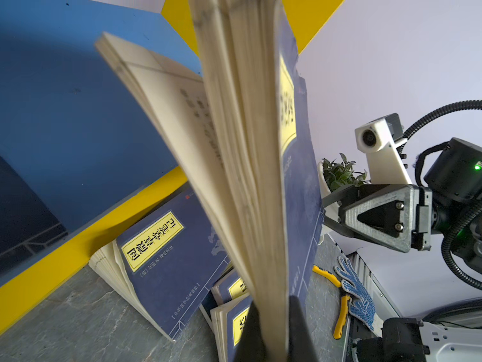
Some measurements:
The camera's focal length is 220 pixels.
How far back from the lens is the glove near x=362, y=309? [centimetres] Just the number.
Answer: 56.8
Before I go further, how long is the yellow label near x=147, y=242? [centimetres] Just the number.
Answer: 8.2
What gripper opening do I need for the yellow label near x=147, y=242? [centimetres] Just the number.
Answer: 3.0
